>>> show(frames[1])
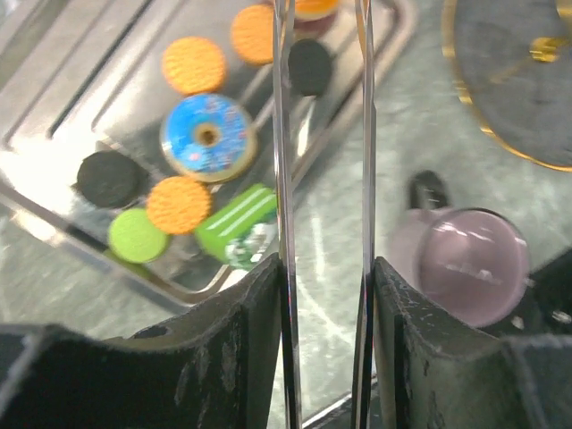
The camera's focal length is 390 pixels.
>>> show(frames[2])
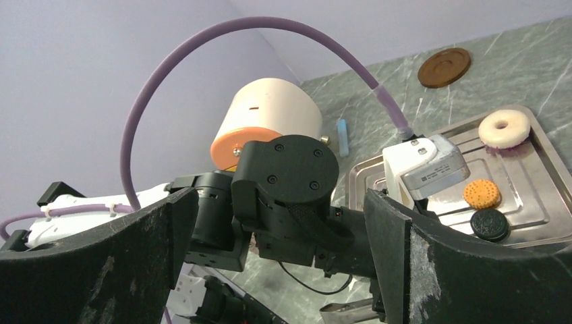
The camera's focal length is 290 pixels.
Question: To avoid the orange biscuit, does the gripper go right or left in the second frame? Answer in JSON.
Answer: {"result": "left"}

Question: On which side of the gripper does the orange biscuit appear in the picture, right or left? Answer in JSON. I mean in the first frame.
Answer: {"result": "left"}

